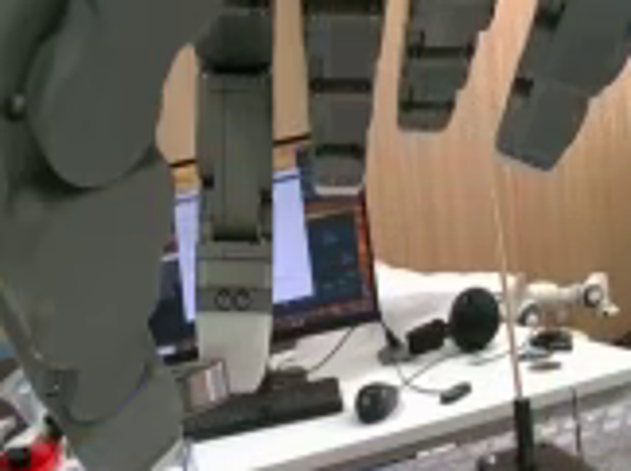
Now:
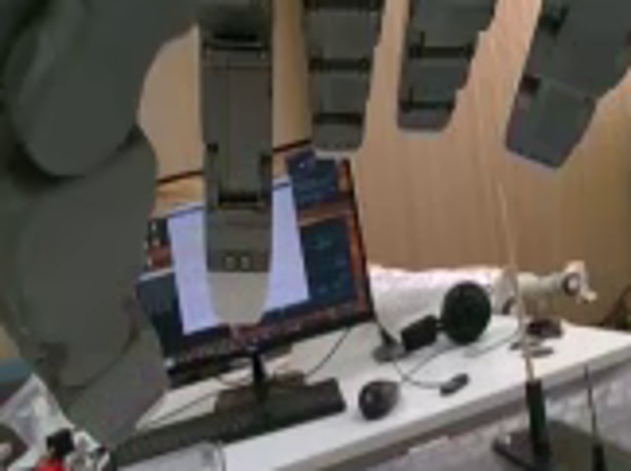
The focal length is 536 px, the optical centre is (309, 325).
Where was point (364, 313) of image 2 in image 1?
[369, 313]
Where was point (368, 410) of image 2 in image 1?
[364, 414]
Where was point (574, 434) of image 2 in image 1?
[562, 459]
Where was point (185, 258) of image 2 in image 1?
[188, 246]
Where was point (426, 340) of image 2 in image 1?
[432, 344]
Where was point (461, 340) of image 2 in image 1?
[468, 347]
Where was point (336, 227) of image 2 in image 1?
[344, 223]
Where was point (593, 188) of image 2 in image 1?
[620, 199]
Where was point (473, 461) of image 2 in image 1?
out of view
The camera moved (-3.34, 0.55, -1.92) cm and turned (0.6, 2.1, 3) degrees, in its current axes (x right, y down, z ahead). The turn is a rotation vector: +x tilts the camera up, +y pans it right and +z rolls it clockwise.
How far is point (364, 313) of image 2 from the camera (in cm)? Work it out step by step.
In image 1: (369, 313)
Lens distortion: small
Without the rotation = (369, 313) rotated by (-0.6, -2.1, -3) degrees = (349, 316)
Shift in x = 349 - 364 = -15 px
Pixels from centre = 349 - 309 = 40 px
Depth = (focal length * move right - pixels from centre * move ahead) / shift = (536 * (-3.34) - 40 * (-1.92)) / (-15) = (-1790.24 - (-76.8)) / (-15) = -1713.44 / (-15) = 114.2 cm
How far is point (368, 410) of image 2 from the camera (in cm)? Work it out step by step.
In image 1: (364, 414)
Lens distortion: small, but non-square pixels can throw off triangulation
Depth by eye: about 85.6 cm
